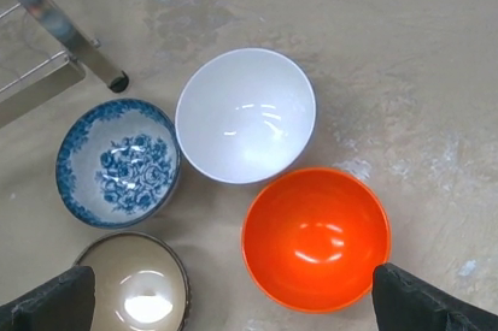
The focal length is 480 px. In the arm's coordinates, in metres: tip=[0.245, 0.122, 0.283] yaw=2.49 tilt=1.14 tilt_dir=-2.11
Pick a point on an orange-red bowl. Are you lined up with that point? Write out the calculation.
Orange-red bowl: at (315, 238)
Spot straight below the gripper: (302, 311)
Gap right in the picture: about 0.010 m
Gap up in the picture: about 0.061 m
Picture right, in the arm's axes = (cos(yaw), sin(yaw)) = (cos(2.49), sin(2.49)) = (-0.795, 0.606)
Picture up, in the arm's axes = (-sin(yaw), cos(yaw)) = (-0.606, -0.795)
Move = gap right * picture right + gap up * picture up = 0.010 * (-0.795, 0.606) + 0.061 * (-0.606, -0.795) = (-0.045, -0.042) m
Target = tip + move = (0.245, 0.122) + (-0.045, -0.042) = (0.200, 0.080) m
Distance to move = sqrt((-0.045)^2 + (-0.042)^2) = 0.062 m
Lined up (within 0.02 m)? 0.062 >= 0.02, so no
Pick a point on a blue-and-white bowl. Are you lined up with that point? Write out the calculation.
Blue-and-white bowl: at (117, 160)
Spot straight below the gripper: (302, 311)
Gap right in the picture: about -0.178 m
Gap up in the picture: about 0.149 m
Picture right, in the arm's axes = (cos(yaw), sin(yaw)) = (cos(2.49), sin(2.49)) = (-0.795, 0.606)
Picture up, in the arm's axes = (-sin(yaw), cos(yaw)) = (-0.606, -0.795)
Move = gap right * picture right + gap up * picture up = -0.178 * (-0.795, 0.606) + 0.149 * (-0.606, -0.795) = (0.051, -0.226) m
Target = tip + move = (0.245, 0.122) + (0.051, -0.226) = (0.296, -0.104) m
Distance to move = sqrt(0.051^2 + (-0.226)^2) = 0.232 m
Lined up (within 0.02 m)? 0.232 >= 0.02, so no
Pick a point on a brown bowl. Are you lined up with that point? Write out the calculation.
Brown bowl: at (130, 300)
Spot straight below the gripper: (302, 311)
Gap right in the picture: about -0.162 m
Gap up in the picture: about 0.015 m
Picture right, in the arm's axes = (cos(yaw), sin(yaw)) = (cos(2.49), sin(2.49)) = (-0.795, 0.606)
Picture up, in the arm's axes = (-sin(yaw), cos(yaw)) = (-0.606, -0.795)
Move = gap right * picture right + gap up * picture up = -0.162 * (-0.795, 0.606) + 0.015 * (-0.606, -0.795) = (0.120, -0.110) m
Target = tip + move = (0.245, 0.122) + (0.120, -0.110) = (0.365, 0.012) m
Distance to move = sqrt(0.120^2 + (-0.110)^2) = 0.163 m
Lined up (within 0.02 m)? 0.163 >= 0.02, so no
